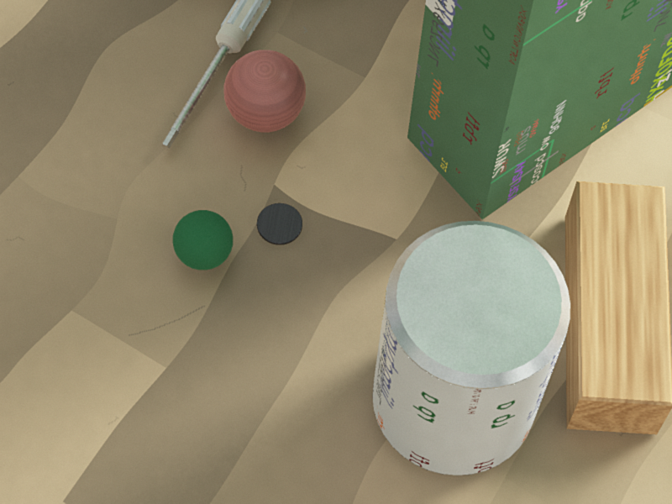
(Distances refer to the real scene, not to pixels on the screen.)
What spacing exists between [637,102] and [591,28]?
0.125m

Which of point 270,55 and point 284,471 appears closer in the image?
point 284,471

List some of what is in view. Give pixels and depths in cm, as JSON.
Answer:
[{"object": "can", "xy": [467, 345], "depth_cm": 66.0}, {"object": "ball", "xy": [265, 91], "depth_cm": 79.6}]

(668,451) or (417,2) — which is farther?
(417,2)

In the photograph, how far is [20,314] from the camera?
0.780 m

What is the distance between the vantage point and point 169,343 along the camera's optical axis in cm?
77.6

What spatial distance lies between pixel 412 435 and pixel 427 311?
79mm

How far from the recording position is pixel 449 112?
77.1 cm

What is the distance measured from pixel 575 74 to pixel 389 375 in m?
0.160

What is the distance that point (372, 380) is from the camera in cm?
77.1

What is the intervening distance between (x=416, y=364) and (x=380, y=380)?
6.5cm

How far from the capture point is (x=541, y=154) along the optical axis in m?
0.793

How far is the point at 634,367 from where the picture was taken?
737 millimetres

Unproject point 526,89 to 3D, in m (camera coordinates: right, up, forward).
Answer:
(0.081, 0.069, 0.716)

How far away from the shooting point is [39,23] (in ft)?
2.801

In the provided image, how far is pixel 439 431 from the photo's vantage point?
703 mm

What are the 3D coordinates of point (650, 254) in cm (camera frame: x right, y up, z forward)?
(14.3, -0.1, 76.3)

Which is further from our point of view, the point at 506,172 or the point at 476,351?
the point at 506,172
